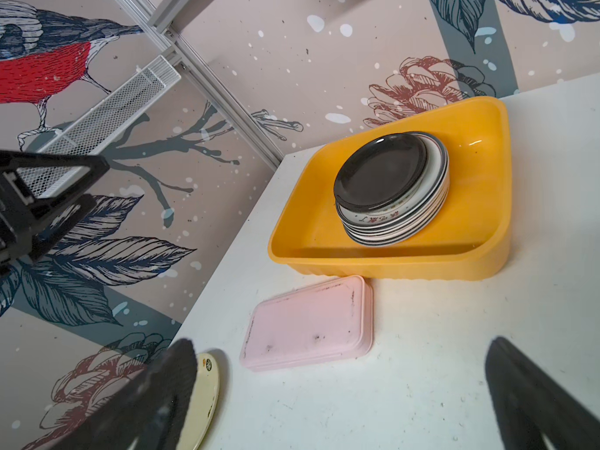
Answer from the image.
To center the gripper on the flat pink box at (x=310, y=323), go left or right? left
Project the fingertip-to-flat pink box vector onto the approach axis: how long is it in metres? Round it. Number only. 0.20
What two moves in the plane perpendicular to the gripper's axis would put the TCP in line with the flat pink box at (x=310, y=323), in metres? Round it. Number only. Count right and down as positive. -0.04, 0.23
